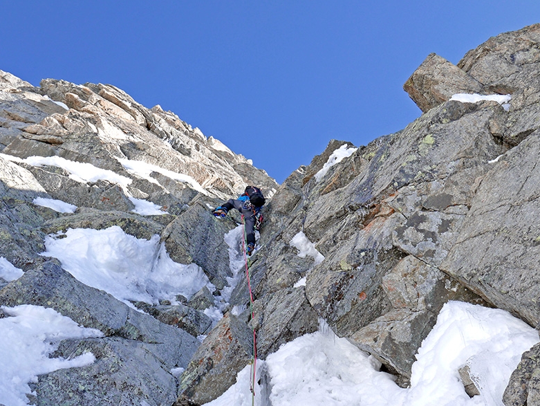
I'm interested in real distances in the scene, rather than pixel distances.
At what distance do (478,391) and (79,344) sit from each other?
788 centimetres

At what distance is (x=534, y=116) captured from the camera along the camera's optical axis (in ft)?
32.7

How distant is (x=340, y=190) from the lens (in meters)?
14.8

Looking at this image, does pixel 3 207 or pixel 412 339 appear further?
pixel 3 207

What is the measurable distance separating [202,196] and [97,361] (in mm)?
14998

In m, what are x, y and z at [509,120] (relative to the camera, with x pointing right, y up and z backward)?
(6.47, 2.23, -10.76)

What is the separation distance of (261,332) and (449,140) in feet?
23.7

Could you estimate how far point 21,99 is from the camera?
1372 inches

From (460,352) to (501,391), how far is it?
0.99m

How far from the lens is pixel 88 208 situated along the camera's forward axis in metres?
18.0

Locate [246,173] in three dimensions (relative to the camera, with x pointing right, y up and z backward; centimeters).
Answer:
(-250, 315, -4270)

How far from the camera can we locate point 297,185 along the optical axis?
22.6 m

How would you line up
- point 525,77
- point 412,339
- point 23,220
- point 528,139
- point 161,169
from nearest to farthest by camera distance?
point 412,339
point 528,139
point 525,77
point 23,220
point 161,169

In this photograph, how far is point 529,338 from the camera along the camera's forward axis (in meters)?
6.23

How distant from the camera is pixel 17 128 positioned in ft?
95.5

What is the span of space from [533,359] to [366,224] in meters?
5.87

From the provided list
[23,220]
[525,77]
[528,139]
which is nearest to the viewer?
[528,139]

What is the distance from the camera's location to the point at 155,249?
1507 centimetres

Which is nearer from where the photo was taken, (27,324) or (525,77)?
(27,324)

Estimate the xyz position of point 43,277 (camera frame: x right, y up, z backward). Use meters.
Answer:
(-5.52, -1.83, -9.75)

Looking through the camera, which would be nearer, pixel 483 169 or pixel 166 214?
pixel 483 169

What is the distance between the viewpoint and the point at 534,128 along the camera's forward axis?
9667 millimetres

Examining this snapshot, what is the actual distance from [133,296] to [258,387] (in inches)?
229
